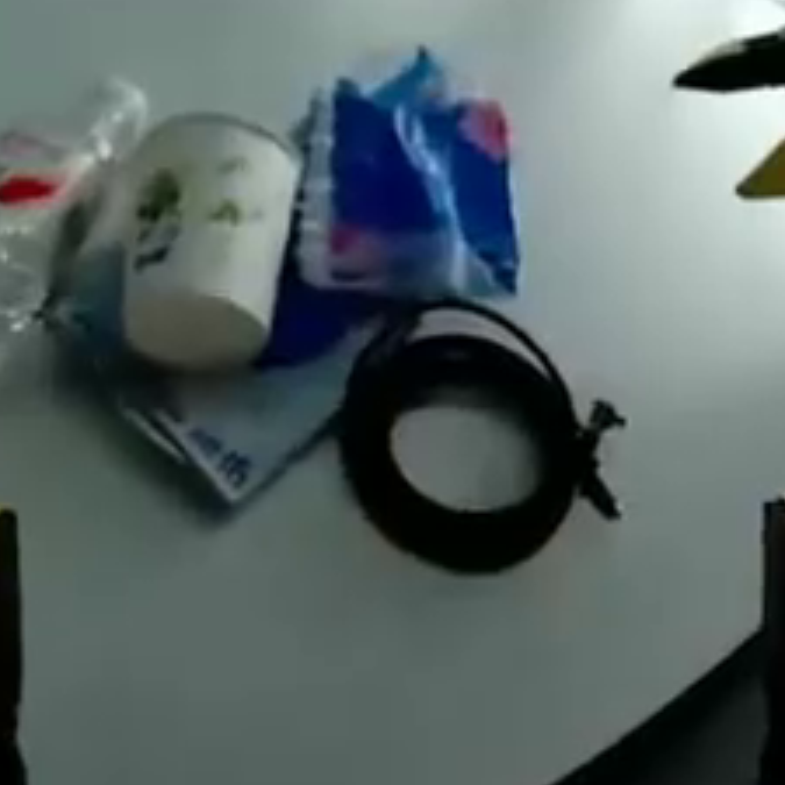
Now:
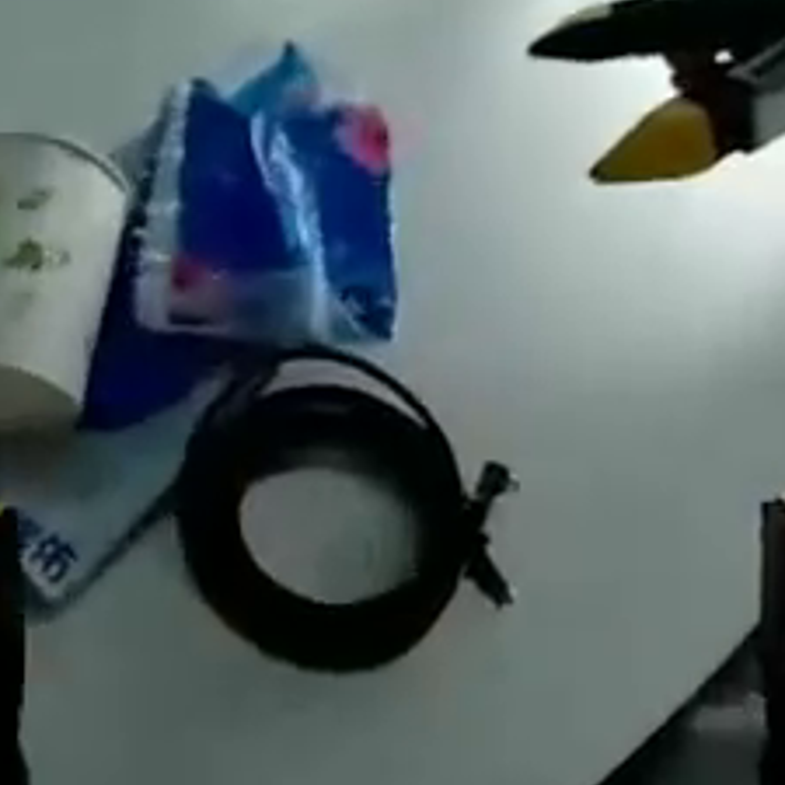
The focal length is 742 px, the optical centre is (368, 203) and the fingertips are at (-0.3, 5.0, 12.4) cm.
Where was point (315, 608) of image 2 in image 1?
[457, 516]
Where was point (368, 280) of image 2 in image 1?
[494, 247]
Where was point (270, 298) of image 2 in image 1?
[416, 257]
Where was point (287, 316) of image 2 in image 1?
[429, 272]
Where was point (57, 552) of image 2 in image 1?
[236, 465]
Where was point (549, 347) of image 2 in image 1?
[648, 309]
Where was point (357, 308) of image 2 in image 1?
[490, 266]
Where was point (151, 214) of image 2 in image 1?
[309, 191]
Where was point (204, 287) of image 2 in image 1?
[358, 250]
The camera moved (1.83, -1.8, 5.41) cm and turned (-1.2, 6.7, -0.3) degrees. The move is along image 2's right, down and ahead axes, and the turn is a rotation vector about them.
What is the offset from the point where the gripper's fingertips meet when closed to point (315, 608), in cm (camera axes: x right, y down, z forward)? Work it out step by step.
Same point in image 1: (457, 516)
Lens distortion: too large to triangulate
Estimated depth ≈ 21.8 cm
Right of the camera ≈ -1.7 cm
Down from the camera ≈ 13.3 cm
Offset = (right, down, depth) − fingertips = (-1.7, 13.3, 21.8) − (-0.3, 5.0, 12.4) = (-1.4, 8.3, 9.4) cm
Would the fingertips close on that exact spot? no
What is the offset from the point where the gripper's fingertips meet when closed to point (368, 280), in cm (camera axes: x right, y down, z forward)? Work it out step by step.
Same point in image 1: (494, 247)
Lens distortion: small
Corrected for the turn = (494, 247) rotated by (1.2, -6.7, 0.3) degrees = (406, 231)
Disparity in y = 231 − 280 = -49 px
Pixels from centre = 231 − 203 = 28 px
Depth = (focal length × move down − pixels from centre × move ahead) / disparity = (742 × (-1.8) − 28 × 5.41) / (-49) = (-1335.6 − 151.48) / (-49) = -1487.08 / (-49) = 30.3 cm
Right of the camera = (x − centre x) × depth / focal length = (368 − 368) × 30.3 / 742 = 0.0 cm
Down from the camera = (y − centre y) × depth / focal length = (280 − 203) × 30.3 / 742 = 3.1 cm
Offset = (right, down, depth) − fingertips = (0.0, 3.1, 30.3) − (-0.3, 5.0, 12.4) = (0.3, -1.9, 17.9) cm
Would the fingertips close on that exact spot? no
